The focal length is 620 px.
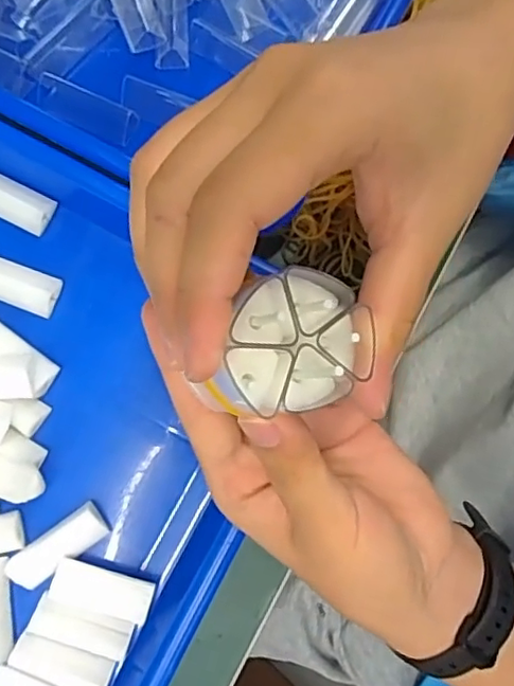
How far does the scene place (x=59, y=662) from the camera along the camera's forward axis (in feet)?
0.911

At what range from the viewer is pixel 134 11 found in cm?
33.5

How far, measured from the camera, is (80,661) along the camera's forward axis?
0.913ft

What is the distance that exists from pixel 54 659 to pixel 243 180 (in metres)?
0.239

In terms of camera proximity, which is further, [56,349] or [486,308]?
[486,308]

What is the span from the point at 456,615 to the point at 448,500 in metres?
0.146

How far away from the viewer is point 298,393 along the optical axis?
17.0 cm

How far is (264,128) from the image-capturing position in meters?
0.150

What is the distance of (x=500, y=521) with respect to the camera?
376 mm

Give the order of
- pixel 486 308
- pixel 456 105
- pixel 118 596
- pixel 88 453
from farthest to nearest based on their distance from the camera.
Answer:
pixel 486 308 > pixel 88 453 > pixel 118 596 > pixel 456 105

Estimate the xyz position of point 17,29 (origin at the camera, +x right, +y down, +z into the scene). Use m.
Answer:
(-0.133, -0.175, 0.335)

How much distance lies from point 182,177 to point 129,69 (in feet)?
0.736

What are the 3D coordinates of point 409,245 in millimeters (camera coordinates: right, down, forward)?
(42, -27, 173)

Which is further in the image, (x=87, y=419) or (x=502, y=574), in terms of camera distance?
(x=87, y=419)

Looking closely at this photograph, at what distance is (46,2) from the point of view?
33.4cm

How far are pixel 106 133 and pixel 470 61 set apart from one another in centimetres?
21.9

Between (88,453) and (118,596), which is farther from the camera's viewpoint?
(88,453)

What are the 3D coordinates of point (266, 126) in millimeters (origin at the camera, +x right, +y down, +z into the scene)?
(2, -52, 149)

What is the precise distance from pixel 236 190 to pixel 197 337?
0.036m

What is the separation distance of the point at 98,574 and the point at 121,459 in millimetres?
56

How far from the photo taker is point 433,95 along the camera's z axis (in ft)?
0.539

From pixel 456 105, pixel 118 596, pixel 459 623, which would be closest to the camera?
pixel 456 105

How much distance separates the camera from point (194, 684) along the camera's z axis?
0.307 meters
